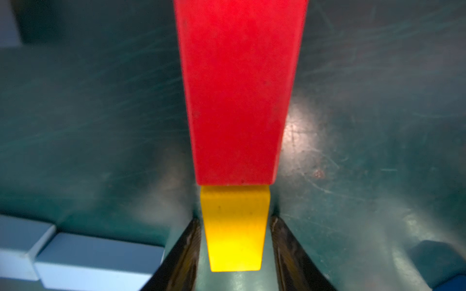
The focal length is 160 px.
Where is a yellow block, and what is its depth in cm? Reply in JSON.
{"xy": [235, 206], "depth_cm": 6.6}
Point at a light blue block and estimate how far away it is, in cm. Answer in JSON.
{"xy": [81, 263], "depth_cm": 8.3}
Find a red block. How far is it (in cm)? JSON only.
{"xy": [230, 141], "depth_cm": 5.1}
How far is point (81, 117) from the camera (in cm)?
6.1
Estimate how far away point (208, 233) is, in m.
0.073
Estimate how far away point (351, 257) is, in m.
0.116
